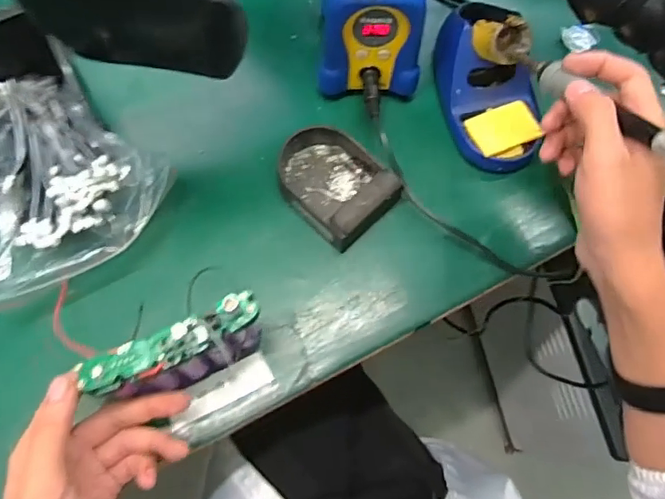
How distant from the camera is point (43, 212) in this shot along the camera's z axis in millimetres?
387

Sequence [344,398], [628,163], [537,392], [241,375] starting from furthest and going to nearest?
[537,392] > [344,398] > [241,375] > [628,163]

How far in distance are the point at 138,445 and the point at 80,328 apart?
0.365 ft

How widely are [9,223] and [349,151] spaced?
0.277m

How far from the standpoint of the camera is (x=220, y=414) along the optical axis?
401 mm

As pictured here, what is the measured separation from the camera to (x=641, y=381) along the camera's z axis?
351 mm

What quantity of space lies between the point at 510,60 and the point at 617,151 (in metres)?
0.160

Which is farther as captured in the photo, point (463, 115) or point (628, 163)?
point (463, 115)

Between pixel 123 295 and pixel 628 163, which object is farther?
pixel 123 295

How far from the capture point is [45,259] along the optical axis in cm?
39.0

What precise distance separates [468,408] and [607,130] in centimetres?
88.7

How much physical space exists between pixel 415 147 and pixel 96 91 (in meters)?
0.307

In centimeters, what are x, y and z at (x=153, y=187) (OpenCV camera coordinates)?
(-14.2, -4.9, 41.4)

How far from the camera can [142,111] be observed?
0.490m

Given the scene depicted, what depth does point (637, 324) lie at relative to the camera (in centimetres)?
33.8

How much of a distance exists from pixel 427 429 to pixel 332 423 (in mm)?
548

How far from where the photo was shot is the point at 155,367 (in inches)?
12.78

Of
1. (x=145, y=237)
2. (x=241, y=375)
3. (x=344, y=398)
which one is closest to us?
(x=241, y=375)

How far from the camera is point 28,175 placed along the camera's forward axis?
40.7 centimetres

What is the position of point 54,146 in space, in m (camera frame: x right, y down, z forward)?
(-0.231, -0.086, 0.433)

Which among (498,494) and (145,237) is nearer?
(145,237)

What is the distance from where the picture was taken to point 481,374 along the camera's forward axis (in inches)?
44.56

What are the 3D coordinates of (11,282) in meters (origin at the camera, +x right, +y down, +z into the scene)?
(-0.236, 0.024, 0.382)
